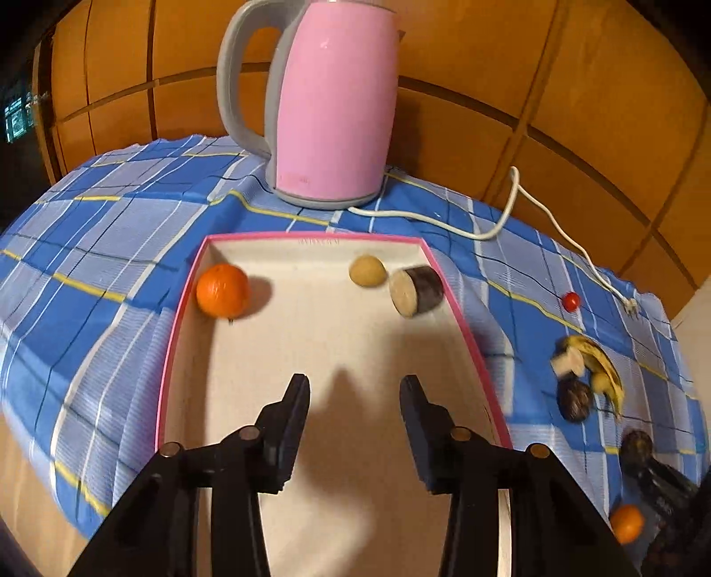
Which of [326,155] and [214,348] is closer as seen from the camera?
[214,348]

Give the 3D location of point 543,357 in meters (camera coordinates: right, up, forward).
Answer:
(0.187, -0.047, 0.218)

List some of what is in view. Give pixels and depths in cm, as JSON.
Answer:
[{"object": "small tan round fruit", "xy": [367, 270], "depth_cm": 20.6}, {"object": "pink-rimmed tray", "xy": [310, 242], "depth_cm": 21.4}, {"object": "orange", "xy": [223, 291], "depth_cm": 16.0}]

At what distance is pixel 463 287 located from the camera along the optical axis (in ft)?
0.728

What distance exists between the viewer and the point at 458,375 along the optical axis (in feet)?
0.582

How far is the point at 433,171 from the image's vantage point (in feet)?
1.323

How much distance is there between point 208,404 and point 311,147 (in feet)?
0.784

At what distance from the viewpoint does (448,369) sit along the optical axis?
7.26 inches

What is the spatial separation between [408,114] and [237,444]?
0.457 m

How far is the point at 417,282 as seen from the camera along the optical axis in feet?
0.614

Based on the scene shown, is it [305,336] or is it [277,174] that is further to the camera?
[277,174]

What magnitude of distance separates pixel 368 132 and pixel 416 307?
0.185 m

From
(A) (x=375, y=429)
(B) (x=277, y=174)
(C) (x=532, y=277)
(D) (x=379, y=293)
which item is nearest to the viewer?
(A) (x=375, y=429)

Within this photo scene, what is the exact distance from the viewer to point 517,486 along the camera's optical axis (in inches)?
2.14

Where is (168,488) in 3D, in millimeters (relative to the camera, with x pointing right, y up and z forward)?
(-47, -45, 46)

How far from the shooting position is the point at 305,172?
25.4 cm

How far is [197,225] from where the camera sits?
0.247 metres

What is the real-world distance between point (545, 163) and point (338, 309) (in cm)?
42.8
